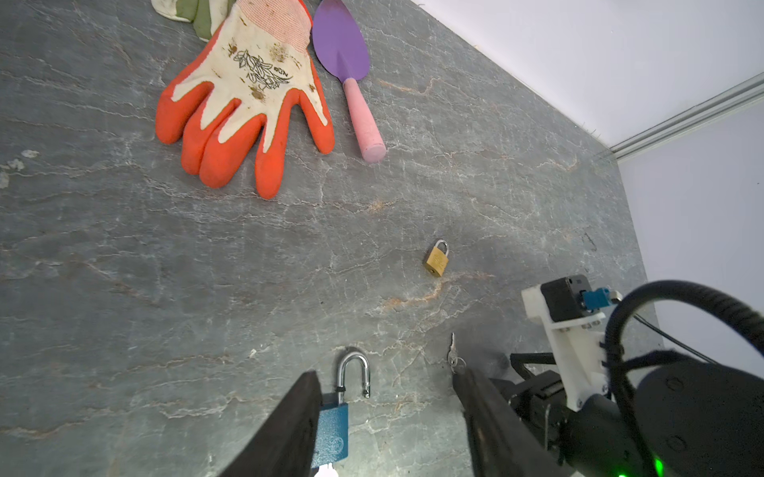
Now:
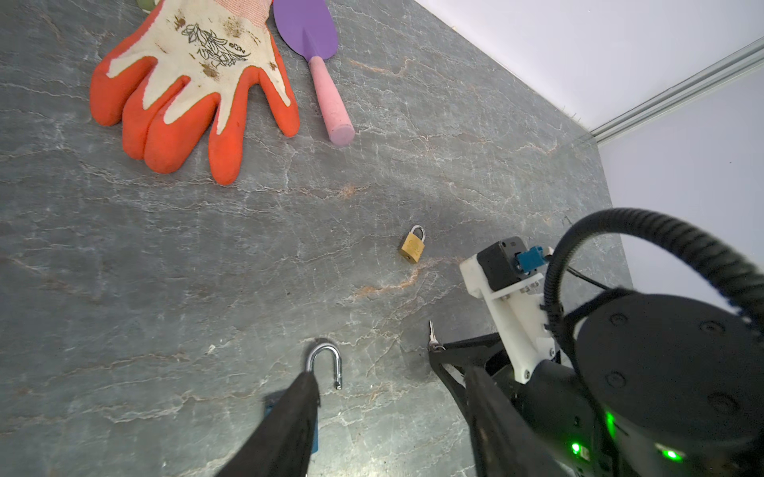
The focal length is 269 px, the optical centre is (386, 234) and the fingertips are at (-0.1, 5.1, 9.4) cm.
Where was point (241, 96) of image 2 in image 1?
[284, 117]
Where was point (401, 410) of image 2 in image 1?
[425, 421]
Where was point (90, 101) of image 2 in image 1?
[155, 122]
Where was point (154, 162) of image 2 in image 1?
[208, 178]
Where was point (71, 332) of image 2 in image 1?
[134, 332]
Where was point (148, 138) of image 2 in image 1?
[204, 156]
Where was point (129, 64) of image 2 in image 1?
[190, 89]
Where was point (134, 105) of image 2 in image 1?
[193, 126]
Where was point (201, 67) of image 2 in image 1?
[250, 90]
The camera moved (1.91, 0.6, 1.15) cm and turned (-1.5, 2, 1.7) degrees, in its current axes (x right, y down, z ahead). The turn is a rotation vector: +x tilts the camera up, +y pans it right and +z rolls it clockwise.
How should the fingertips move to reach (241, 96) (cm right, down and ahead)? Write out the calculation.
Match in image 1: (284, 117)
Lens distortion: small
With the camera's turn undone = (284, 117) rotated by (1.5, -2, -1.7) degrees = (268, 110)
Shift in x = 268 − 241 = 27 px
Pixels from centre = 268 − 386 = -118 px
Depth = (focal length × move right − pixels from centre × move ahead) / shift = (269 × 1.91 − (-118) × 1.15) / 27 = (513.79 − (-135.7)) / 27 = 649.49 / 27 = 24.1 cm
Right of the camera ≈ -13.1 cm
Down from the camera ≈ -11.6 cm
From the fingertips = (right, down, depth) − fingertips = (-13.1, -11.6, 24.1) − (-0.1, 5.1, 9.4) = (-13.0, -16.7, 14.7) cm
Is that point where the fingertips would close? no
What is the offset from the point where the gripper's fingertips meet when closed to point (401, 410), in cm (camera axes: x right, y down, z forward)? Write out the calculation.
Match in image 1: (425, 421)
Lens distortion: small
With the camera's turn undone = (425, 421) rotated by (1.5, -2, -1.7) degrees = (420, 409)
Shift in x = 420 − 401 = 19 px
Pixels from centre = 420 − 386 = 34 px
Depth = (focal length × move right − pixels from centre × move ahead) / shift = (269 × 1.91 − 34 × 1.15) / 19 = (513.79 − 39.1) / 19 = 474.69 / 19 = 25.0 cm
Right of the camera ≈ 1.4 cm
Down from the camera ≈ 15.3 cm
From the fingertips = (right, down, depth) − fingertips = (1.4, 15.3, 25.0) − (-0.1, 5.1, 9.4) = (1.5, 10.2, 15.6) cm
Is that point where the fingertips would close? no
